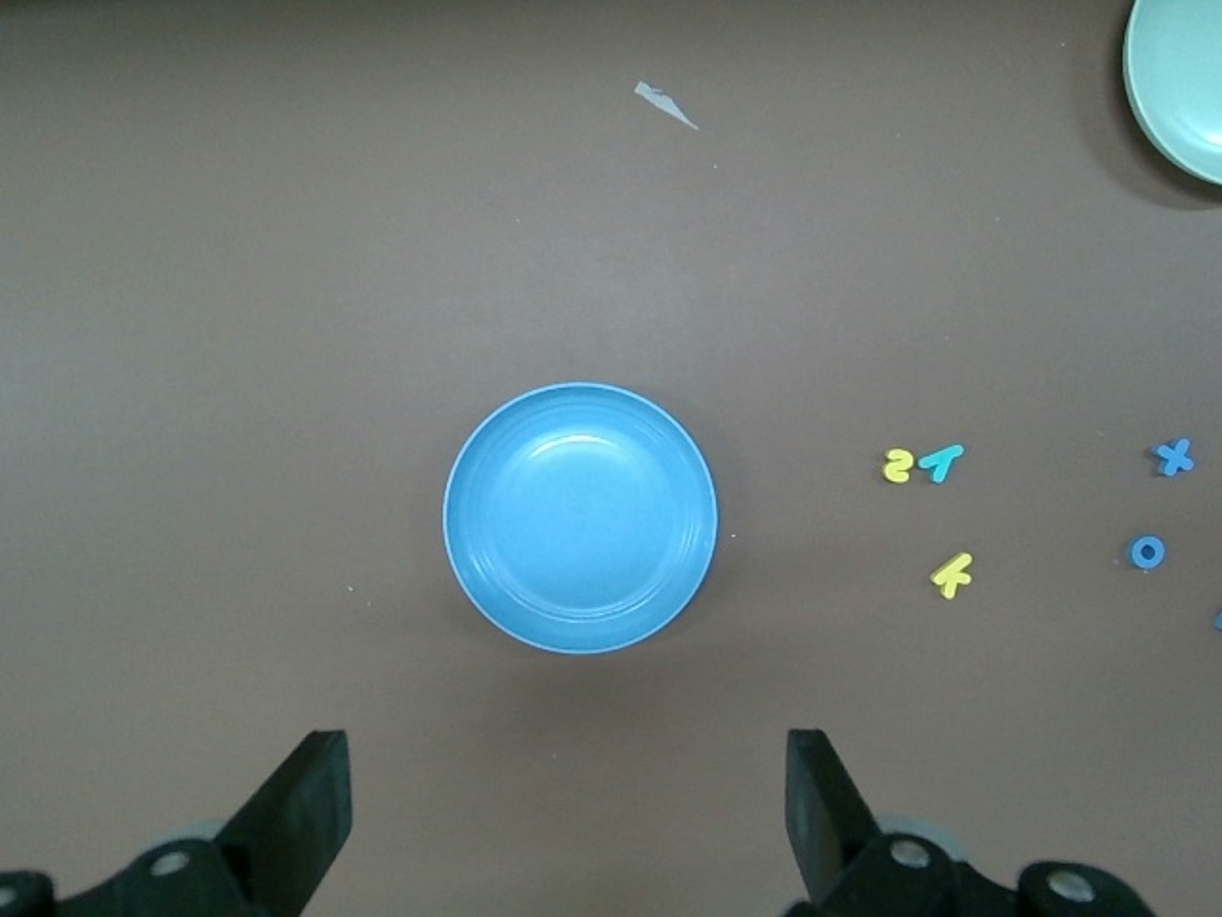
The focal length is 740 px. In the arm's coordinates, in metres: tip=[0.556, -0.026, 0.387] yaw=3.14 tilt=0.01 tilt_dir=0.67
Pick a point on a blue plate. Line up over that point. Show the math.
Blue plate: at (579, 524)
Going straight down, the gripper lands at: (607, 501)
Gap right in the picture ≈ -0.022 m
Gap up in the picture ≈ -0.016 m
Picture right, in the arm's axes = (cos(yaw), sin(yaw)) = (cos(3.14), sin(3.14)) = (-1.000, 0.002)
Picture up, in the arm's axes = (-sin(yaw), cos(yaw)) = (-0.002, -1.000)
Move = gap right * picture right + gap up * picture up = -0.022 * (-1.000, 0.002) + (-0.016) * (-0.002, -1.000) = (0.022, 0.016) m
Goal = tip + move = (0.556, -0.026) + (0.022, 0.016) = (0.578, -0.010) m
Length of the move = sqrt(0.022^2 + 0.016^2) = 0.027 m
Lined up before the move (within 0.02 m)? 0.027 >= 0.02, so no
